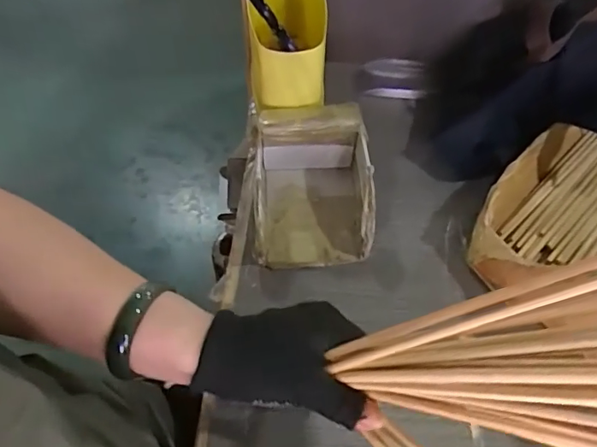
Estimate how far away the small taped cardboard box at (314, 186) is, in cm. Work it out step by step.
Edge pixels: (316, 107), (315, 267)
Real size ≈ 15.0 cm
Apparent size = √((316 - 315)² + (267 - 107)²) = 160 px
Focal length ≈ 510 px
Depth = focal length · real size / apparent size = 510 · 15.0 / 160 = 47.8 cm
